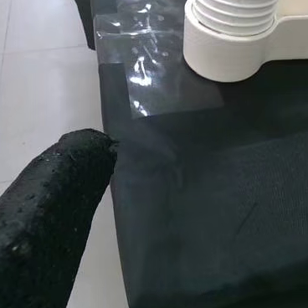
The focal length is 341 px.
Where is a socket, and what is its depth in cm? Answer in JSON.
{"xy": [223, 58], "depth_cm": 21.9}
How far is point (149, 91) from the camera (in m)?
0.230
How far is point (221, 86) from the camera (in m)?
0.238
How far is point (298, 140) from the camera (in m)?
0.215
